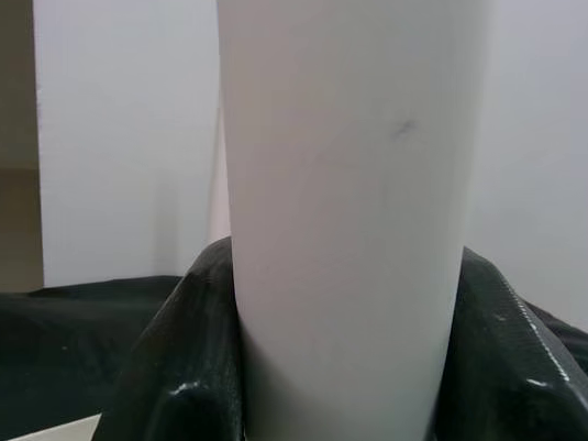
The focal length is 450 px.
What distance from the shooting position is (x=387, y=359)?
0.06 metres

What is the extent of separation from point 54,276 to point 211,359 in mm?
537

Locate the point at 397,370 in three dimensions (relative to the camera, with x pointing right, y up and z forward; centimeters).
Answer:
(1.4, -2.0, 6.1)

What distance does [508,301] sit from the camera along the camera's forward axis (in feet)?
0.21

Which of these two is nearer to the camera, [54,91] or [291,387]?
[291,387]

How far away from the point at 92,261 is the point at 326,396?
53.4 cm

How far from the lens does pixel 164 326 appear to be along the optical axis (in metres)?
0.06

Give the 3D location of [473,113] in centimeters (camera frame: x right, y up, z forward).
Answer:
(2.4, 1.4, 6.0)

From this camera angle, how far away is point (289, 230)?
0.06 m

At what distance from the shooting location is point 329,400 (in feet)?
0.20

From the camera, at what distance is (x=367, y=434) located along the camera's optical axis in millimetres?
64

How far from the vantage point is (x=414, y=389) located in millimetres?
63

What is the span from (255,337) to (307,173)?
0.99 inches

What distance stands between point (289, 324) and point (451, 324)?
0.080 feet

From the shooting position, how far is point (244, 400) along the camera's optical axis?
0.236ft

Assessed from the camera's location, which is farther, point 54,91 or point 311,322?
point 54,91

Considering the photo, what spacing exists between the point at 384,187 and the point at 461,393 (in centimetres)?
3.1

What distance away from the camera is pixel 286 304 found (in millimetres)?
60

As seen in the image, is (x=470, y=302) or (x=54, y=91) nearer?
(x=470, y=302)

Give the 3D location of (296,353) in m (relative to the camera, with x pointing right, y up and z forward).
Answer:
(0.000, -0.018, 0.061)
